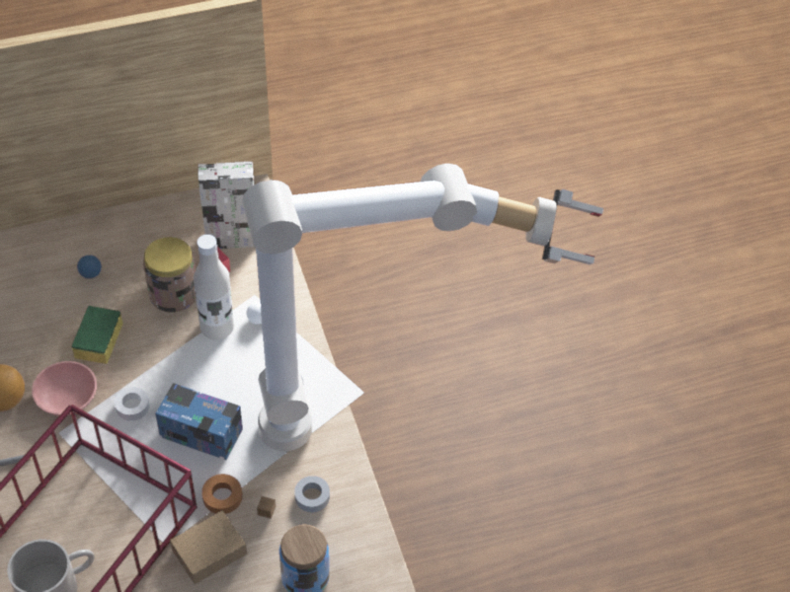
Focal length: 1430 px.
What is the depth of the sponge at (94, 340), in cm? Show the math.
True span ≈ 9.7 cm
Edges: (87, 360), (107, 309)
Span in the image = √((107 − 87)² + (360 − 309)²) = 55 px
Depth = focal length × true span ÷ span in the image = 1430 × 9.7 ÷ 55 = 252.2 cm
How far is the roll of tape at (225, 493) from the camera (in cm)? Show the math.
True span ≈ 6.3 cm
Edges: (201, 493), (241, 493)
Span in the image = 241 − 201 = 40 px
Depth = focal length × true span ÷ span in the image = 1430 × 6.3 ÷ 40 = 225.2 cm
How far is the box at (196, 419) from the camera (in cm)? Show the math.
True span ≈ 13.8 cm
Edges: (158, 407), (239, 434)
Span in the image = √((239 − 158)² + (434 − 407)²) = 85 px
Depth = focal length × true span ÷ span in the image = 1430 × 13.8 ÷ 85 = 232.2 cm
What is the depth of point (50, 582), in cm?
219.8
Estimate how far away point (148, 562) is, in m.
2.21
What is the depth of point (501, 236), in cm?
368.1
